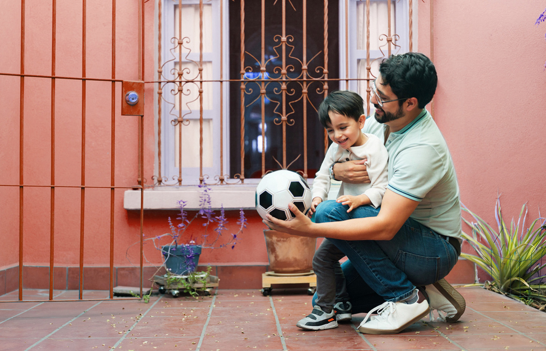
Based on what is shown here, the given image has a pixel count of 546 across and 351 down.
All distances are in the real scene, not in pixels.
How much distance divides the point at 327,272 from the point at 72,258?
82.1 inches

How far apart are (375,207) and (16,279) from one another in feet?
8.69

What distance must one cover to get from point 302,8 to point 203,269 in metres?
2.29

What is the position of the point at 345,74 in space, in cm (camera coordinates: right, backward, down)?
(58, -381, -81)

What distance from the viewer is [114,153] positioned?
2961mm

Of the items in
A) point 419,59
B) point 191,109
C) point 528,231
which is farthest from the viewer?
point 191,109

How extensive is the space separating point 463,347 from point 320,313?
654 millimetres

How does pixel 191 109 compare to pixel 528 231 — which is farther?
pixel 191 109

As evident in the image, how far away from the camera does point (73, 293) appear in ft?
11.0

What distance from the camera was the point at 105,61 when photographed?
11.5 feet

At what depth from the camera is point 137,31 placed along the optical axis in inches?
139

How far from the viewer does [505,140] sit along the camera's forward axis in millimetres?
3469

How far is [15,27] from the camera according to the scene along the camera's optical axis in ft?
11.2

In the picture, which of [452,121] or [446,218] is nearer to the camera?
[446,218]

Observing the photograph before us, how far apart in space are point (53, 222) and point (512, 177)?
315cm

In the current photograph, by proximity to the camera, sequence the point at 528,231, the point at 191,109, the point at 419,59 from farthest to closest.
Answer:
the point at 191,109, the point at 528,231, the point at 419,59

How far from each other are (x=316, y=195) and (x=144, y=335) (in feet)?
3.48

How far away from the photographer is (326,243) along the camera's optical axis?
7.73 feet

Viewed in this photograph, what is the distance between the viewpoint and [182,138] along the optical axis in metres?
3.75

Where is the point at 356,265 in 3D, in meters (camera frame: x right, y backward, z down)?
(0.40, -2.23, 0.42)

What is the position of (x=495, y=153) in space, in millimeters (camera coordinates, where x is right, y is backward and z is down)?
(1637, -3479, -163)

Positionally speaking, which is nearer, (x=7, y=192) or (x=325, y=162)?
(x=325, y=162)

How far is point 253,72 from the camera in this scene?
154 inches
